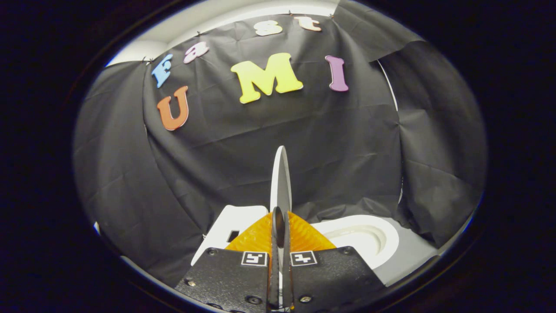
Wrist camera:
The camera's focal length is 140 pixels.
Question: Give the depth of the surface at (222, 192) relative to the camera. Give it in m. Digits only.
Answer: 1.020

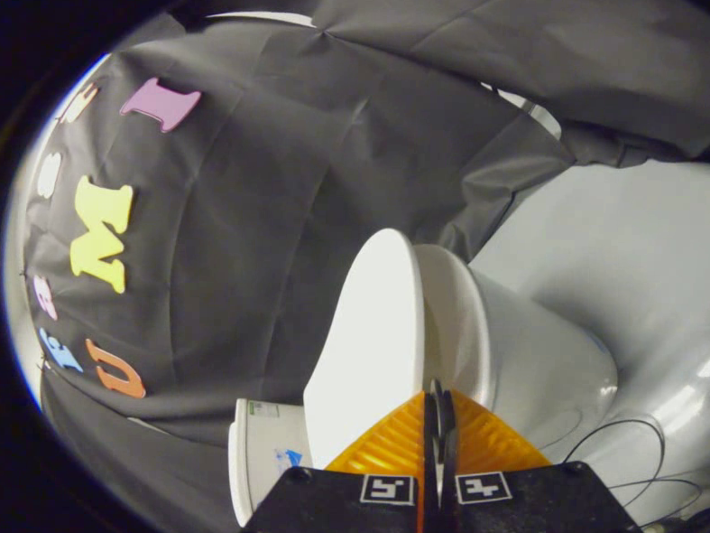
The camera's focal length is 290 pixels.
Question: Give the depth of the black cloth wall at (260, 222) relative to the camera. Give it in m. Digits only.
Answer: 0.880

